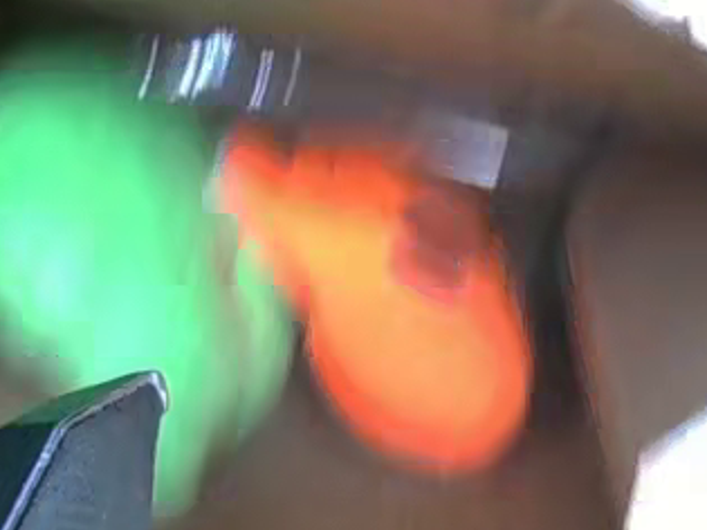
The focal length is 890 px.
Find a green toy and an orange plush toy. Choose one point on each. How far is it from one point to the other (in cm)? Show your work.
Green toy: at (75, 241), depth ≈ 17.8 cm
Orange plush toy: at (384, 254), depth ≈ 21.2 cm
Offset in the image plane ≈ 6.3 cm
Depth offset = 21.2 - 17.8 = 3.4 cm
Distance = √(offset in the image plane² + depth offset²) = √(6.3² + 3.4²) = 7.2 cm
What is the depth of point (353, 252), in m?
0.211
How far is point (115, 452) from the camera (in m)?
0.092
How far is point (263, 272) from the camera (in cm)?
20.5
